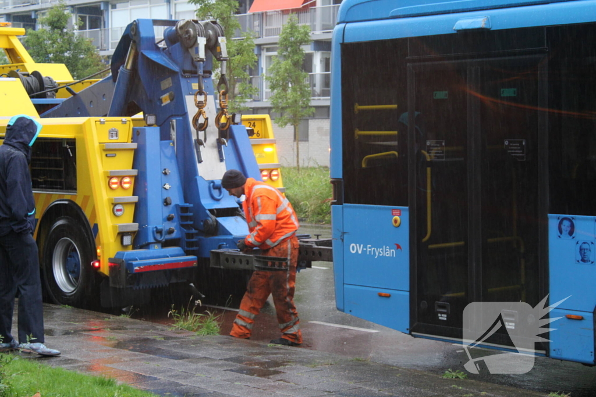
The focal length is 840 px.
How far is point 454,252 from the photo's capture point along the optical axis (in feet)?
21.4

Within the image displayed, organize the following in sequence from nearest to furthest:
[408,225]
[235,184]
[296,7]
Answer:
[408,225], [235,184], [296,7]

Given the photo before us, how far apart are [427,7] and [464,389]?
2925 millimetres

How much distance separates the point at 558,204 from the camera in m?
5.84

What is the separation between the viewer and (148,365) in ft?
20.9

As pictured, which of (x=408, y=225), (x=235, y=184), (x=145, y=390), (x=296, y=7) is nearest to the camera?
(x=145, y=390)

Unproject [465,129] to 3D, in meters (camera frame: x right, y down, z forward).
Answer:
(1.28, -0.53, 6.38)

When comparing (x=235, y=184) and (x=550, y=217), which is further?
(x=235, y=184)

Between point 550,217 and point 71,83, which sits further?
point 71,83

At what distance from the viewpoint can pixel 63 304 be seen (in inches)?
390

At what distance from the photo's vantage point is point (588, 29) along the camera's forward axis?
5.64 meters

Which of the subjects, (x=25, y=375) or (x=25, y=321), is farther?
(x=25, y=321)

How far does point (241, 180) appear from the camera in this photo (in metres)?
8.37

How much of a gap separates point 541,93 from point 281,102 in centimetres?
2536

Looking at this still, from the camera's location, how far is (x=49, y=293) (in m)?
10.1

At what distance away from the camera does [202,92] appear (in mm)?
9875

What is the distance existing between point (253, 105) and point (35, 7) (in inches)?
677

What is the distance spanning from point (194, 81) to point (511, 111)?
483 centimetres

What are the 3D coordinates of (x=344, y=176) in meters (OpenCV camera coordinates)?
(0.40, -0.19, 7.16)

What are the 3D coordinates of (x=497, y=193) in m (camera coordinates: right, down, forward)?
(1.49, -0.03, 6.27)

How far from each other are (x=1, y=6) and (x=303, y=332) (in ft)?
170

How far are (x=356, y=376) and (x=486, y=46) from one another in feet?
8.58

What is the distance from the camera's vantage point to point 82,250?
31.2 ft
